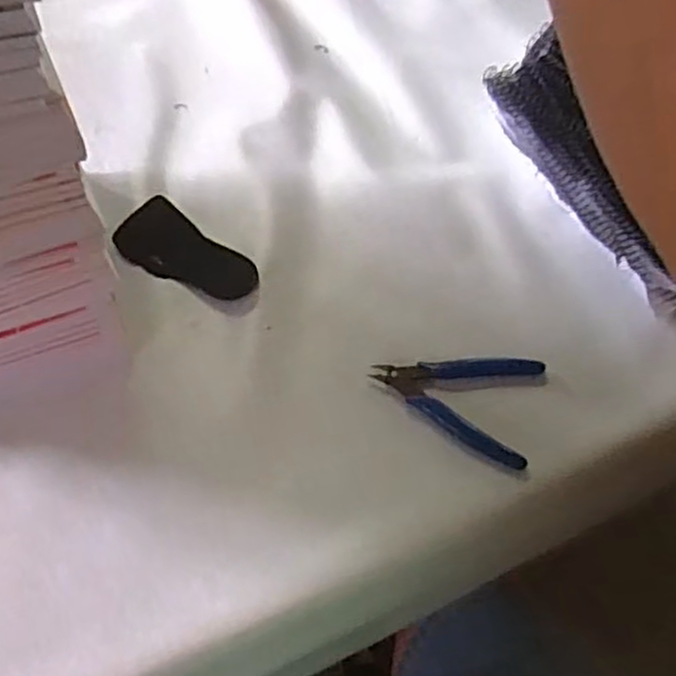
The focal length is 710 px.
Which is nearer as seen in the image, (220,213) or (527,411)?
(527,411)

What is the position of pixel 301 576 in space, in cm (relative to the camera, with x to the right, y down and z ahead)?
(-2.3, 15.1, 44.6)

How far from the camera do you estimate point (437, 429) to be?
0.495 m

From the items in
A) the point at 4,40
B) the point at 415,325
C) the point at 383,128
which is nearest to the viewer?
the point at 4,40

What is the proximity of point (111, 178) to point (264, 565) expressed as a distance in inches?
13.95

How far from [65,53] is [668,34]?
61.8cm

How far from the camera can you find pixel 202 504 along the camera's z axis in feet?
1.544

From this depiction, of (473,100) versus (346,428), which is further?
(473,100)

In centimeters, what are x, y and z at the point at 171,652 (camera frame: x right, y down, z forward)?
(-9.8, 18.6, 41.7)

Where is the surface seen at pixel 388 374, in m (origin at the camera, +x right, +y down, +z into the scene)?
(0.036, 0.027, 0.510)

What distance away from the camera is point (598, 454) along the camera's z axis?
0.465 meters

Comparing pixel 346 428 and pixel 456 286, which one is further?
pixel 456 286

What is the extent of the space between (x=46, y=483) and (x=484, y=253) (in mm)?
370

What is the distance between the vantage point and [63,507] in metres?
0.464

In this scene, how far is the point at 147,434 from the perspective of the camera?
492 mm

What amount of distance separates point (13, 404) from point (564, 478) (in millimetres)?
381

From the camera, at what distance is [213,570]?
1.464 feet

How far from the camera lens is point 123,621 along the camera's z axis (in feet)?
1.402

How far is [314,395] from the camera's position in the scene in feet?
1.646

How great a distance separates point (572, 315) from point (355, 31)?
377mm

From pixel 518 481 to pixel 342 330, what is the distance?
164 millimetres

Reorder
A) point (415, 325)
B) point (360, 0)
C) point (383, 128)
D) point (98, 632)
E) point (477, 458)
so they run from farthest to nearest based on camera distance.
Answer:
point (360, 0), point (383, 128), point (415, 325), point (477, 458), point (98, 632)

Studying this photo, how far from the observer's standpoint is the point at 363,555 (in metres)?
0.457
